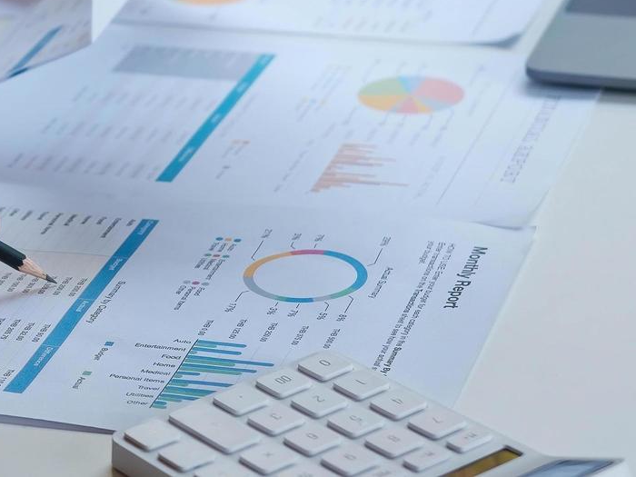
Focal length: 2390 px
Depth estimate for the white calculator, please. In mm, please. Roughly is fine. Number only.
712
